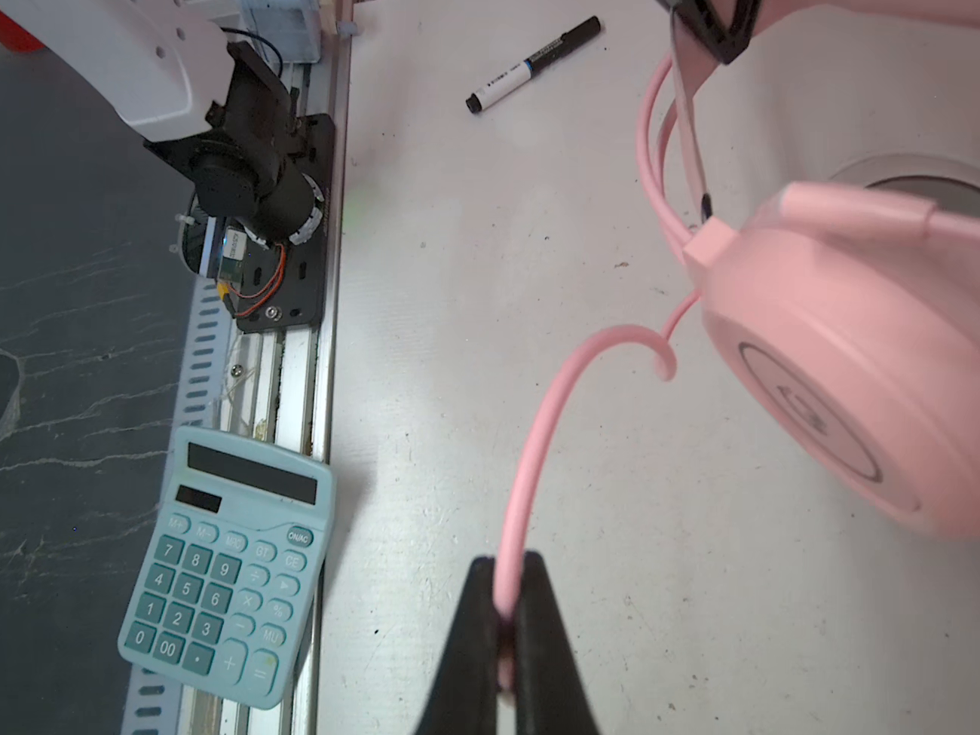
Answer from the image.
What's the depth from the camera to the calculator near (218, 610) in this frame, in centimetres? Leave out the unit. 33.0
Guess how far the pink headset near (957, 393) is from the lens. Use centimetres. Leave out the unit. 11.1
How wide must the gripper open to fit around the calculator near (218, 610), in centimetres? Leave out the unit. 11.9
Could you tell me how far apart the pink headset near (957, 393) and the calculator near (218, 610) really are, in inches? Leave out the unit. 15.7
